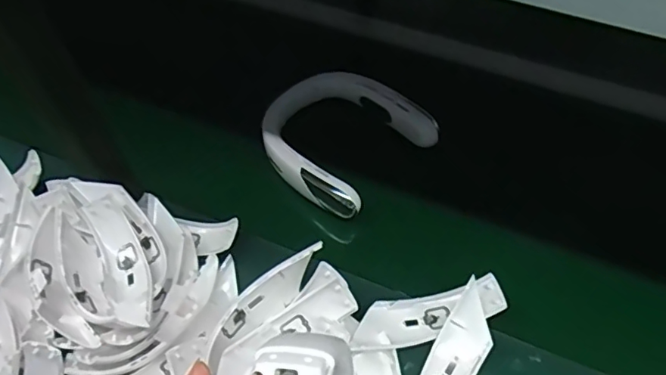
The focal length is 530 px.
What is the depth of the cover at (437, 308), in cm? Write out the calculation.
Endpoints: (350, 341), (506, 301)
True size ≈ 17.5 cm
Apparent size = sqrt((506 - 350)^2 + (341 - 301)^2) = 161 px
Depth = focal length * true size / apparent size = 530 * 17.5 / 161 = 57.6 cm
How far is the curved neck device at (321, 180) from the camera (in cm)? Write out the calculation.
Endpoints: (285, 182), (391, 88)
True size ≈ 19.5 cm
Apparent size = sqrt((391 - 285)^2 + (182 - 88)^2) = 142 px
Depth = focal length * true size / apparent size = 530 * 19.5 / 142 = 72.8 cm
